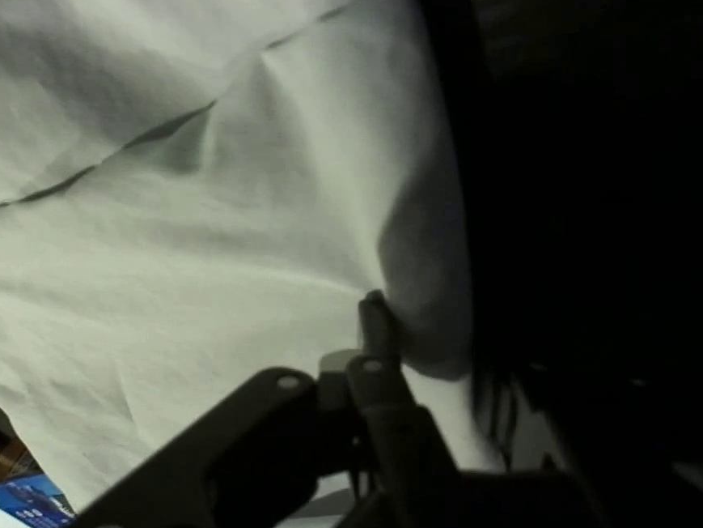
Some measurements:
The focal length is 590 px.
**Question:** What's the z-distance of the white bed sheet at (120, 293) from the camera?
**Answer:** 199mm.

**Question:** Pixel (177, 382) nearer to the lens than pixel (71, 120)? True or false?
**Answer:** False.

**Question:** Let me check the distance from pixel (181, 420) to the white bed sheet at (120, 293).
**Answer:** 66mm.

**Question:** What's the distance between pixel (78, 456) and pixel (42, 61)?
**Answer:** 199mm.

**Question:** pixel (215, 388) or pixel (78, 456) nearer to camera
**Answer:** Pixel (215, 388).

